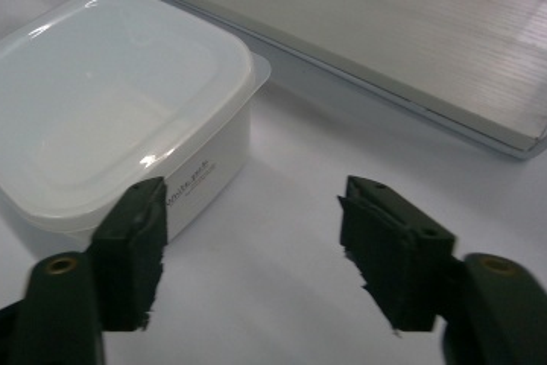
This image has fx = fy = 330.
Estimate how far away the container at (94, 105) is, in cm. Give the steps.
Physical size ≈ 10.6 cm
Edge pixels: (12, 206), (198, 20)
Size in pixels = √((198 − 12)² + (206 − 20)²) = 263 px
Distance from the camera = focal length × physical size / size in pixels = 330 × 10.6 / 263 = 13.3 cm
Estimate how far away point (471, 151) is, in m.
0.178
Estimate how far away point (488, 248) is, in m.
0.151
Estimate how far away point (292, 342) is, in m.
0.140
